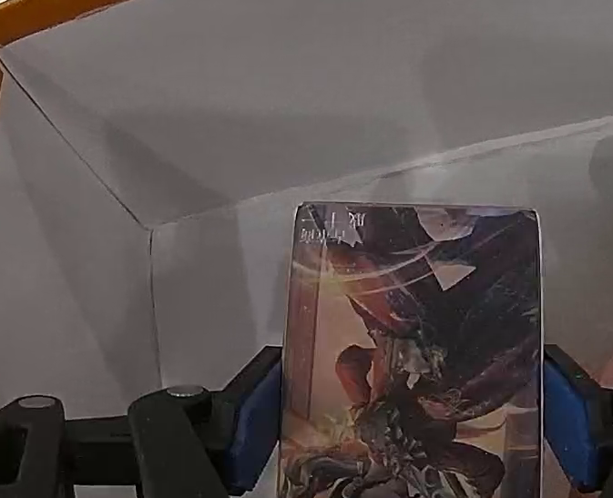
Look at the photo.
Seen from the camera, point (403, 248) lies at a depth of 14.5 centimeters.
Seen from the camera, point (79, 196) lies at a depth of 18.6 centimeters.
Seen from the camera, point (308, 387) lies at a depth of 14.0 centimeters.
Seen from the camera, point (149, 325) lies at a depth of 22.0 centimeters.
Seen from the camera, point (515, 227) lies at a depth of 14.2 centimeters.
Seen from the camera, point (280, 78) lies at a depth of 17.5 centimeters.
